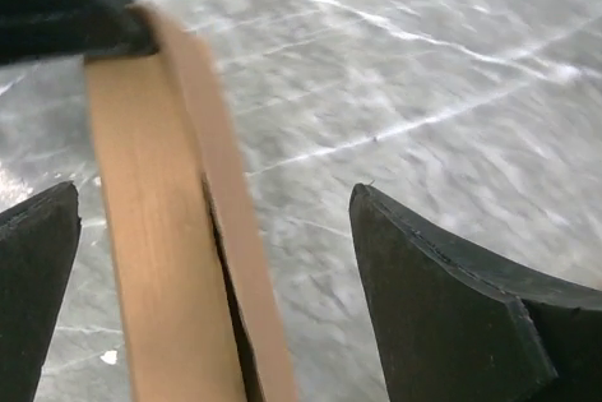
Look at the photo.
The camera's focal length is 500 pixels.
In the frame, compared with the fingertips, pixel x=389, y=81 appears higher.
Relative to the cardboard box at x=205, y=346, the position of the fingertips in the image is higher.
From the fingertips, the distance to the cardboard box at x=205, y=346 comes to 8 centimetres.
